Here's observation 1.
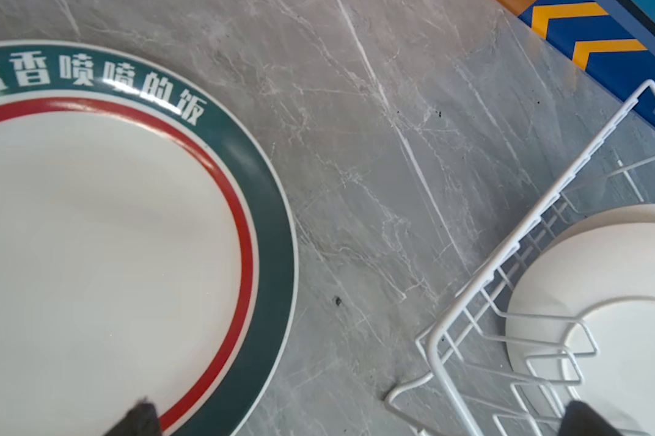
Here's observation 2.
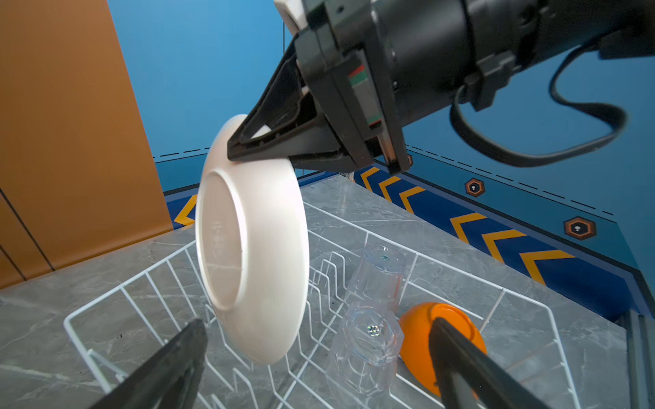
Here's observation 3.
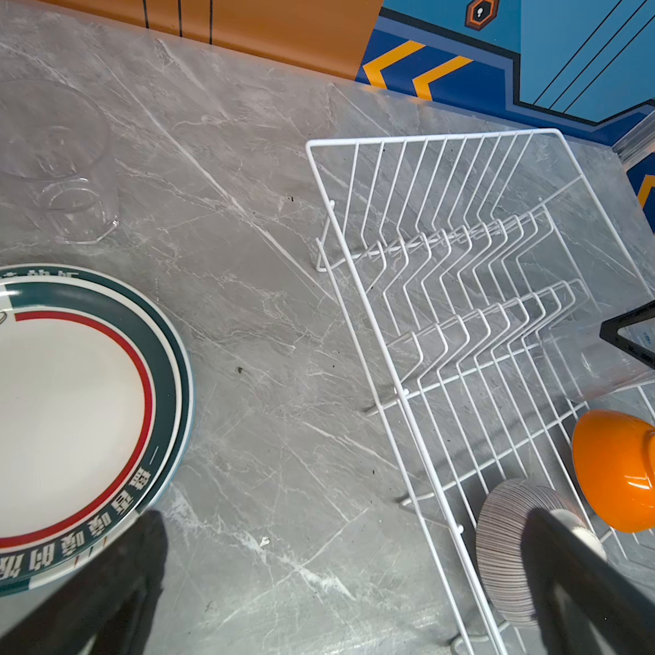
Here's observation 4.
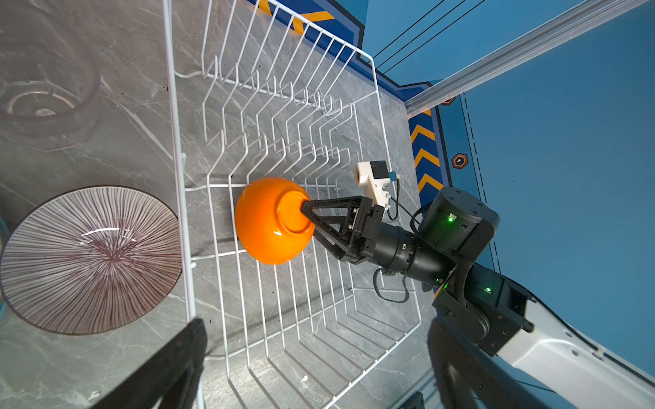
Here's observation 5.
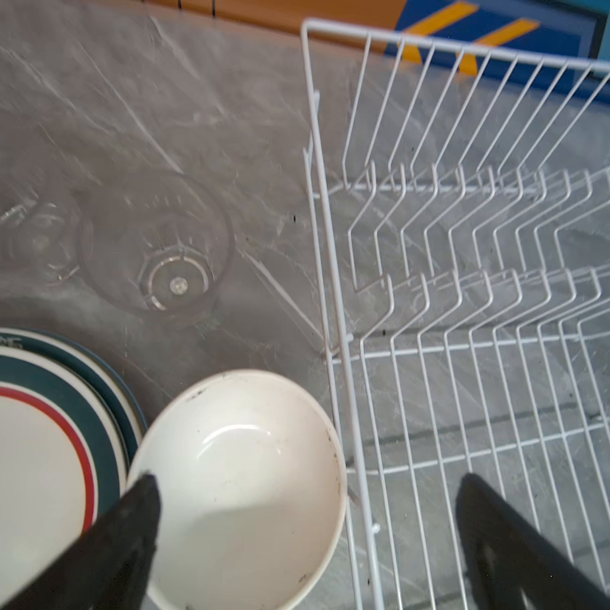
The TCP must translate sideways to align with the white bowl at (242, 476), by 42mm to the left.
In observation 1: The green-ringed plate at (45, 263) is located 167mm from the end effector's fingertips.
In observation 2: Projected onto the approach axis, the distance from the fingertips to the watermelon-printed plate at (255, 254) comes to 48mm.
